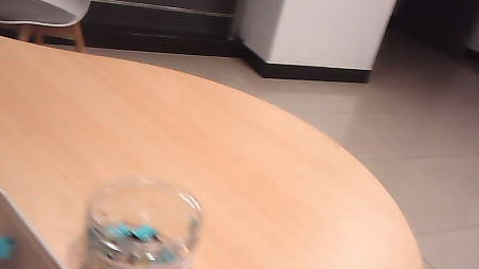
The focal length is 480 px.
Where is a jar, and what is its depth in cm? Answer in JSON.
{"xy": [143, 221], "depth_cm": 50.5}
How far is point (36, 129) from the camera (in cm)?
63.7
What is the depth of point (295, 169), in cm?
69.0
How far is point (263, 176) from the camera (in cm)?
65.5
